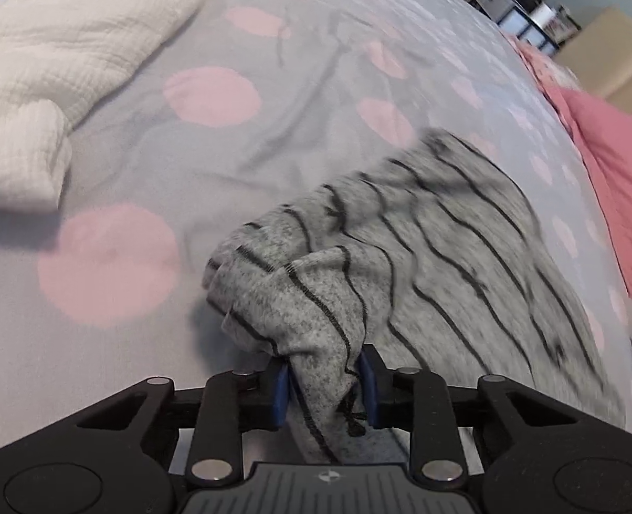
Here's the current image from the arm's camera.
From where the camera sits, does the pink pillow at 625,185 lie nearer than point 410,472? no
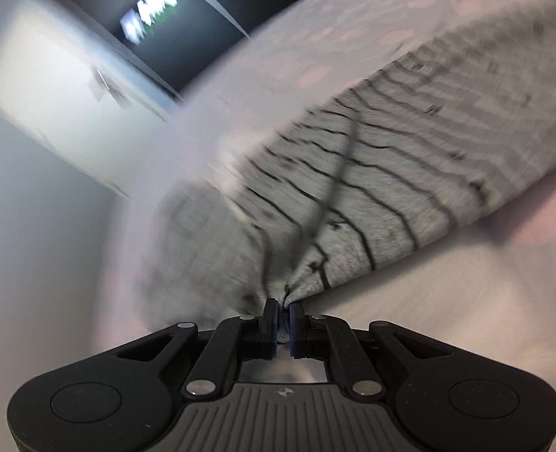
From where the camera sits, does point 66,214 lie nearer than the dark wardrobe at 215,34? yes
